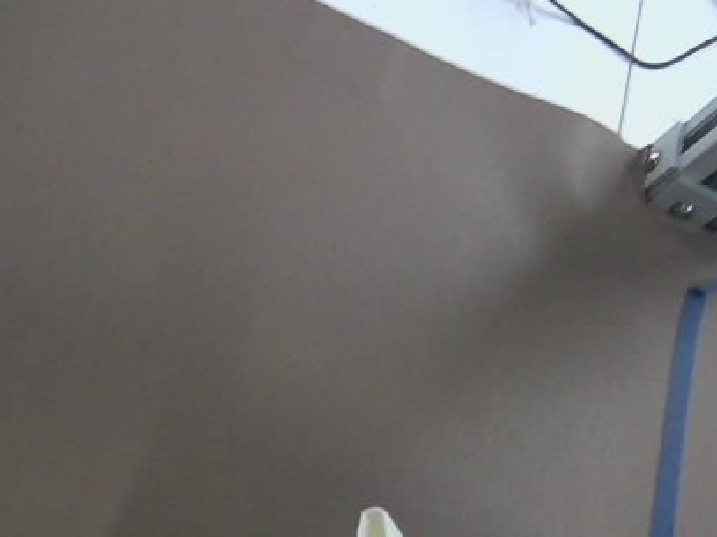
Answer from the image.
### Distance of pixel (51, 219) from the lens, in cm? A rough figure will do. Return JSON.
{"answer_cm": 28}

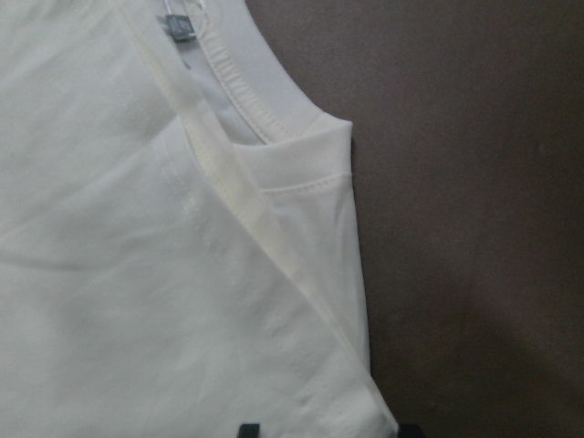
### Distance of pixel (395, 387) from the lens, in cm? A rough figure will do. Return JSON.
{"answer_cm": 16}

